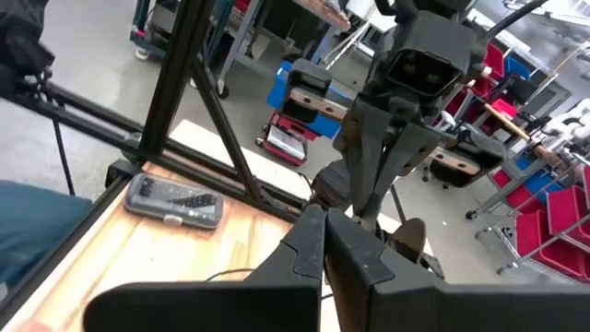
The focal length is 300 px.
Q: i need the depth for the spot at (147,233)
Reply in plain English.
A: The spot at (147,233) sits about 0.463 metres away.
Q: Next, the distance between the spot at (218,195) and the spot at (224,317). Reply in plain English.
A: Approximately 0.541 metres.
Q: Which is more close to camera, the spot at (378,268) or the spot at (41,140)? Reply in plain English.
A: That's the spot at (378,268).
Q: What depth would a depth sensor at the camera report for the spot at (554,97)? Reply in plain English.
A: It's 4.139 metres away.
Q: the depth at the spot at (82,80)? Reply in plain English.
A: Approximately 1.739 metres.
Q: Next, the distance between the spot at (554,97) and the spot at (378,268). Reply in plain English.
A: My estimate is 5.530 metres.
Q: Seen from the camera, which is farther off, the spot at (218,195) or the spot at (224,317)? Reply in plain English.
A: The spot at (218,195).
